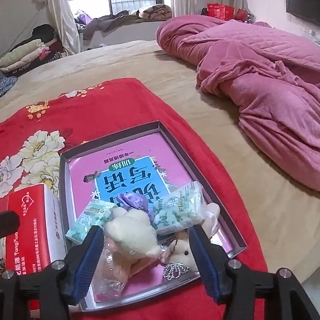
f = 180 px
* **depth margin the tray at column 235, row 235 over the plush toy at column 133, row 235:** 5.3 centimetres
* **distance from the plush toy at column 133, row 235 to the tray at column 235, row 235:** 14.3 centimetres
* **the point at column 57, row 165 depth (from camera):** 36.1 centimetres
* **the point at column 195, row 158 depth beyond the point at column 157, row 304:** 16.6 centimetres
